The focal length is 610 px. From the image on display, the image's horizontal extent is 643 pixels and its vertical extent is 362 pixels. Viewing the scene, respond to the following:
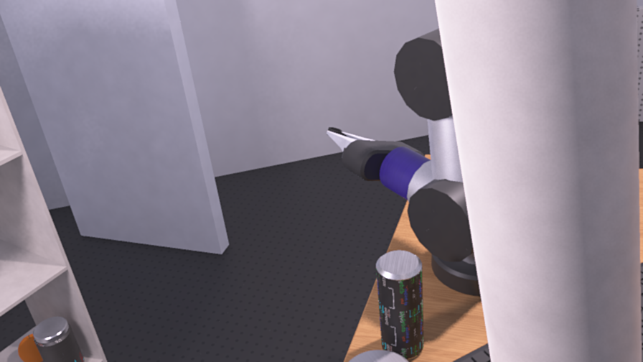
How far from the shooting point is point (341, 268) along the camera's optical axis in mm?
2183

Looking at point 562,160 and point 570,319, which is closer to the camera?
point 562,160

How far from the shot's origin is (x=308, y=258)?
2.257 m

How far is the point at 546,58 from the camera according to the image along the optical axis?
0.224 m

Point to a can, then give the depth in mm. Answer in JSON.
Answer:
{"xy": [400, 303], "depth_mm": 698}

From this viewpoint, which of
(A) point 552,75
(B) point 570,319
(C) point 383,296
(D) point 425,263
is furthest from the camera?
(D) point 425,263

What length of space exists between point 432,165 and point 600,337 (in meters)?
0.515

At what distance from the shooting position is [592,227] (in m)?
0.255

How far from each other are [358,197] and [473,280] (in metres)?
1.771

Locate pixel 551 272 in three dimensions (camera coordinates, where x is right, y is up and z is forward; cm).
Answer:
(10.1, -4.0, 26.6)

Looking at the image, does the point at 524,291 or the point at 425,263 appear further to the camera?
the point at 425,263

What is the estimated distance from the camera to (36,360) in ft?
4.858

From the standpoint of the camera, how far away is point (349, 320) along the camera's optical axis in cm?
195.1

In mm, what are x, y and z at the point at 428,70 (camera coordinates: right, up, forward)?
(128, 133, 730)

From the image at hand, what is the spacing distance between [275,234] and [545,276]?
216.9cm

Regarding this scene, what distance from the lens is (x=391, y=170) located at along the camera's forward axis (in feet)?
2.827

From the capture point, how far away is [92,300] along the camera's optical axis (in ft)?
7.120

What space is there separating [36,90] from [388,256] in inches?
75.29
